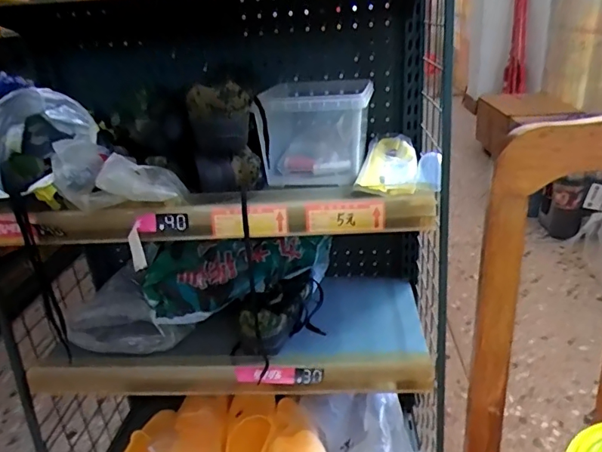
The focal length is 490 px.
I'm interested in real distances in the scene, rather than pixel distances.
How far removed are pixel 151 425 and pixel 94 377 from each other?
1.055 ft

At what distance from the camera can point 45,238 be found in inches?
24.75

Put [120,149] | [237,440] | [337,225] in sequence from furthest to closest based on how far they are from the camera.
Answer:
1. [237,440]
2. [120,149]
3. [337,225]

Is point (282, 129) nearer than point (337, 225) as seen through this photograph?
No

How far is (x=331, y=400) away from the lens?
0.915 metres

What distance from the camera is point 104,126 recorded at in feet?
2.559

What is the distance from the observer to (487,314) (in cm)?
38.3

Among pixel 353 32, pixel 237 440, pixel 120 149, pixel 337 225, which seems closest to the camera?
pixel 337 225

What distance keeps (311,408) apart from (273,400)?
0.079m

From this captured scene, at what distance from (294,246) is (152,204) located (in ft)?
0.953

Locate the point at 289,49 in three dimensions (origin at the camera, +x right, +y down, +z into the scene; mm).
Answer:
(-19, -294, 813)

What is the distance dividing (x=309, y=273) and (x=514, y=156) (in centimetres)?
56.0

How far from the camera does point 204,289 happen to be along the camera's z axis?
807 millimetres

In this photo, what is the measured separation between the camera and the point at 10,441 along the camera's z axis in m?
1.214

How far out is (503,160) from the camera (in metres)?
0.340

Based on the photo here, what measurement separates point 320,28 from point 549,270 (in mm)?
1411

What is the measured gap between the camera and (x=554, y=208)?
6.516 feet

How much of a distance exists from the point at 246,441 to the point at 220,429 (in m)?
0.067

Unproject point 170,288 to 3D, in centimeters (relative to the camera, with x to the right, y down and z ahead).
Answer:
(-21.2, 10.1, 79.1)

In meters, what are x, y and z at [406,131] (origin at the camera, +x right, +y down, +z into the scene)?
(0.176, -0.158, 0.810)

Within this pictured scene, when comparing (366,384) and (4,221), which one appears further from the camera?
(366,384)

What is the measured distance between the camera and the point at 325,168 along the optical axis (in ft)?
2.348

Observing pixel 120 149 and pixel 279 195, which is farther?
pixel 120 149
